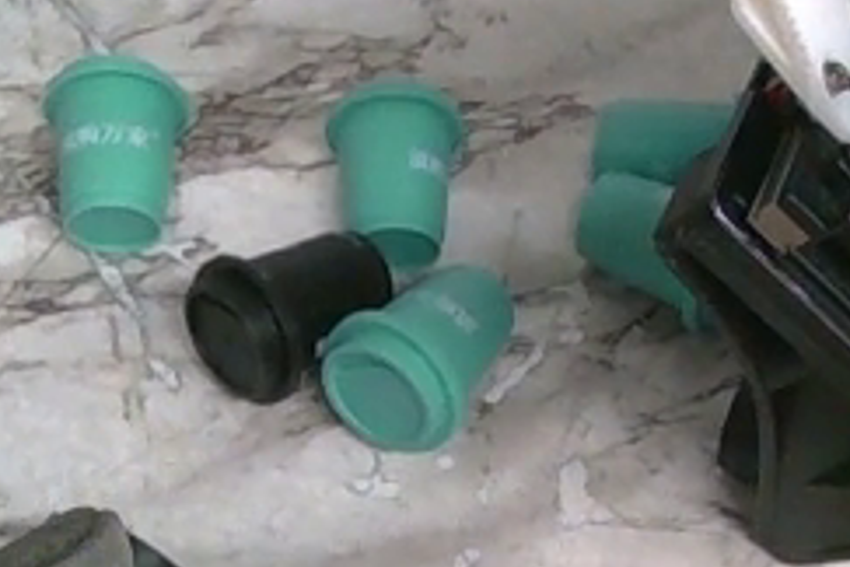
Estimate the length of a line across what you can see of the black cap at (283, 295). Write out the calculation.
True size ≈ 4.4 cm
Edge pixels: (210, 366), (346, 235)
Apparent size = sqrt((346 - 210)^2 + (366 - 235)^2) = 189 px
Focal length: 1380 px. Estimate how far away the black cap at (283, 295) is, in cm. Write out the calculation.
Distance = focal length * true size / apparent size = 1380 * 4.4 / 189 = 32.1 cm
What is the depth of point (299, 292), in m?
0.309
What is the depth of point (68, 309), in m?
0.336
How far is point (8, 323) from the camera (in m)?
0.331
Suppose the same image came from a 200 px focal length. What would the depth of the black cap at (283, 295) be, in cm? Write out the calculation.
Distance = focal length * true size / apparent size = 200 * 4.4 / 189 = 4.7 cm
